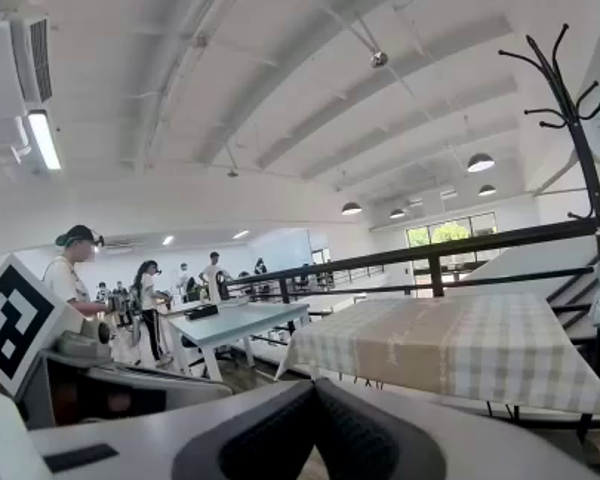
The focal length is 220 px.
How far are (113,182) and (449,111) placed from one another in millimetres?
6460

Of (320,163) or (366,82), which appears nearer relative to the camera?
(366,82)

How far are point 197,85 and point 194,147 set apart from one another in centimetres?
151.6

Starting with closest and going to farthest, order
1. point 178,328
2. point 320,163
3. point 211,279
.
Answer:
point 178,328 → point 211,279 → point 320,163

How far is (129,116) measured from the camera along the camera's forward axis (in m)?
2.662

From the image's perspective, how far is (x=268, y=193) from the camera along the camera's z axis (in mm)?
5435

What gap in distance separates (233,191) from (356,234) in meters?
3.438

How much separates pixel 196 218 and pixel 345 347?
450.0 cm

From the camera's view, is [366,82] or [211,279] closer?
[211,279]

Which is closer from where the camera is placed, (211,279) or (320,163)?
(211,279)

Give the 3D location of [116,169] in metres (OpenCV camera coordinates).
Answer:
(-3.493, -1.434, 3.646)

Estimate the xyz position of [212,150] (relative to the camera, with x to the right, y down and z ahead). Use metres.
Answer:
(-1.719, -1.791, 4.250)

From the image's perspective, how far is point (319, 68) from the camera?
2904 millimetres

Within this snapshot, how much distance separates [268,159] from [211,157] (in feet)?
4.096

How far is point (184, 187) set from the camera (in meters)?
4.410

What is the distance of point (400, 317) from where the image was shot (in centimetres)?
83.0

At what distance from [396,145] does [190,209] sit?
471.7cm

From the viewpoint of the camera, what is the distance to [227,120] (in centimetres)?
360.8

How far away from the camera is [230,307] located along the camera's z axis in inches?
79.25

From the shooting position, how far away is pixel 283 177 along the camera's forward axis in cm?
567.3

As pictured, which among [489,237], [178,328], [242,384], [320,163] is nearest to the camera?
[489,237]

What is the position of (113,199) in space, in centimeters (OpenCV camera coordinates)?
(-353.3, -86.8, 364.5)

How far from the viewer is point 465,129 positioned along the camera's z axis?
4050 millimetres
